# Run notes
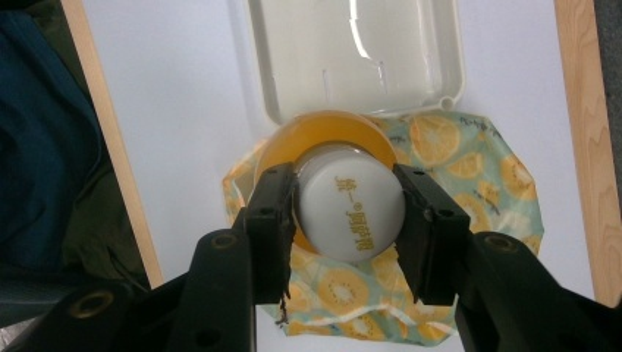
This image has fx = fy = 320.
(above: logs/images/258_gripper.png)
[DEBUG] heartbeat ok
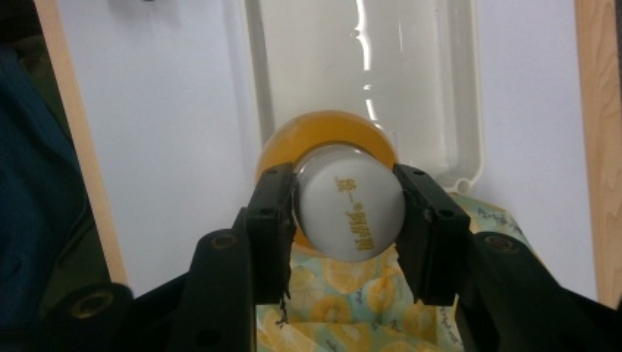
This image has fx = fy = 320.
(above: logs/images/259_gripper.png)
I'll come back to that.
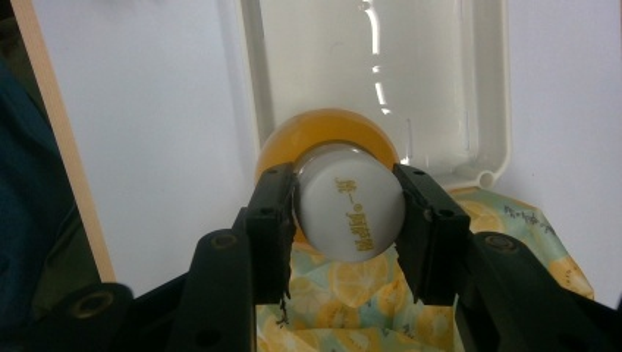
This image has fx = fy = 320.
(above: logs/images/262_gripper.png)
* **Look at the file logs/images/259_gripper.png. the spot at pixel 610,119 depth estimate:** 36.8 cm
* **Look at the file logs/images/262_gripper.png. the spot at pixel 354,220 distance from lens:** 9.0 cm
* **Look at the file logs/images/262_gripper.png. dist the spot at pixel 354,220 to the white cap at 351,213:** 0.2 cm
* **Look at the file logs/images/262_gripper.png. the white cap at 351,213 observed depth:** 9.0 cm
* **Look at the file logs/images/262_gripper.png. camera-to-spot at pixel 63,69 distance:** 25.2 cm
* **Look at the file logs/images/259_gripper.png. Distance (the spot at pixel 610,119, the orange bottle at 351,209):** 44.3 cm
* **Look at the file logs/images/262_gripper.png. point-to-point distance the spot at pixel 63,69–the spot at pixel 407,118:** 28.6 cm
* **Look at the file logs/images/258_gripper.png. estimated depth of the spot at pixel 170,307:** 6.6 cm
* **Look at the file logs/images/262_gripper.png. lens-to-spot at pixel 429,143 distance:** 28.8 cm
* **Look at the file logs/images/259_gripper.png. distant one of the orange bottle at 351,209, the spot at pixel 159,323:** The orange bottle at 351,209
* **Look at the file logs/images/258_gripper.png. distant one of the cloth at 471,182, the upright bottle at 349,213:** The cloth
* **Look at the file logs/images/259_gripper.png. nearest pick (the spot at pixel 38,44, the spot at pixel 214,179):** The spot at pixel 214,179
